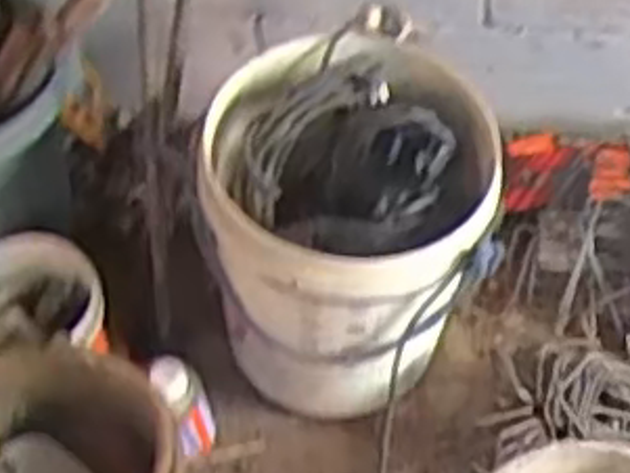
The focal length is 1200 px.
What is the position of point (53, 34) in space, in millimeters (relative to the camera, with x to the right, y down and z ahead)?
(-288, -224, 1367)

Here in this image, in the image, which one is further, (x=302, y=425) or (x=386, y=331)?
(x=302, y=425)

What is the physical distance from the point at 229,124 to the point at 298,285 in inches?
8.96

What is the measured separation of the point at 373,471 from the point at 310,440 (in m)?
0.087

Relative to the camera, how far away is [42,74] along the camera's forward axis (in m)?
1.397

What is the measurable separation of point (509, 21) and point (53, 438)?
2.427 feet

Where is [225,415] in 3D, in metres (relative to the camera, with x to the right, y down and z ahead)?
(-0.111, 0.223, 1.508)

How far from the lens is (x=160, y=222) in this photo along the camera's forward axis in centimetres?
148.8

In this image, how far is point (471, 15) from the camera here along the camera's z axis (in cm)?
149.6

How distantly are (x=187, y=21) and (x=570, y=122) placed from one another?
1.745 ft

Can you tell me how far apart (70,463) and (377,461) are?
0.369 meters

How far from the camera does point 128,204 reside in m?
1.736

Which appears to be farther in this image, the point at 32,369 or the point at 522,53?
the point at 522,53

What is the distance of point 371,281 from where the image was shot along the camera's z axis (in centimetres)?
119.8

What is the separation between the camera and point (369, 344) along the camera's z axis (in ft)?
4.305

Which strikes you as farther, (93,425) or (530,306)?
(530,306)

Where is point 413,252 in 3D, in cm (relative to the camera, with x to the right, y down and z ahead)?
(9.7, 1.6, 118.7)

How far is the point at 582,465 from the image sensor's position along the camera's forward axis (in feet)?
4.040

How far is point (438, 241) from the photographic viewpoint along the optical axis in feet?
3.899

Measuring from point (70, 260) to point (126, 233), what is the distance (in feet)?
0.961

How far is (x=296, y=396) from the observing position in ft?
4.814
